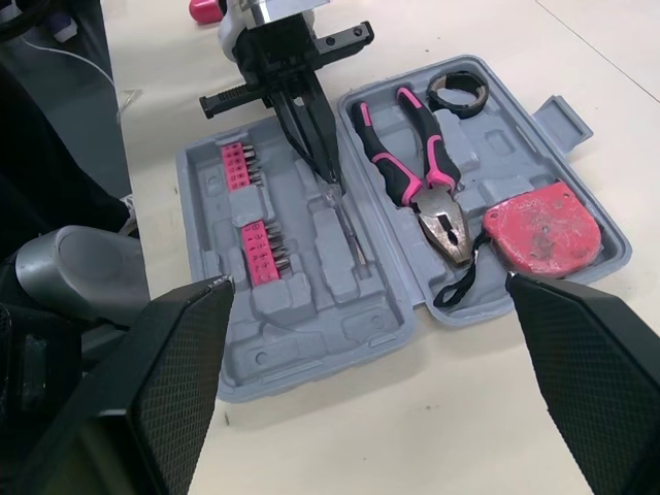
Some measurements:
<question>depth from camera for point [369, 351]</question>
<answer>0.216 meters</answer>
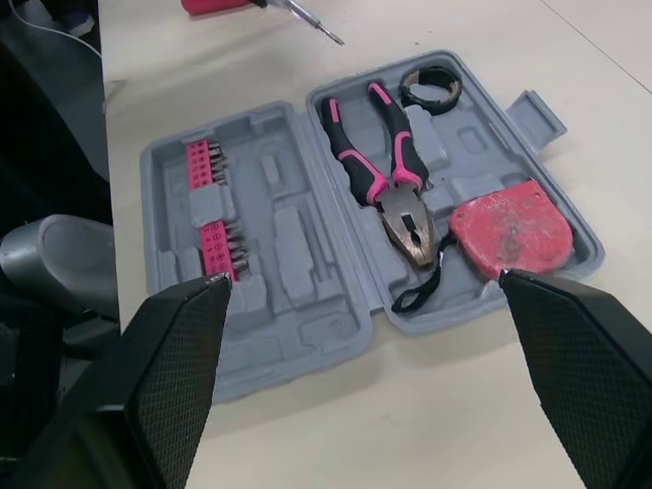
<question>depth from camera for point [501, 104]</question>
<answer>0.294 meters</answer>
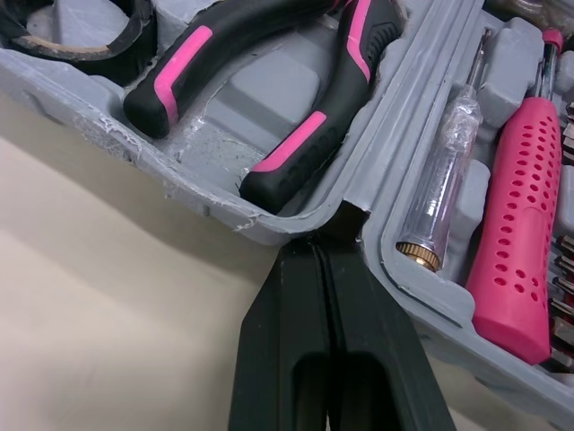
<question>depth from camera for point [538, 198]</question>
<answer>0.105 meters</answer>
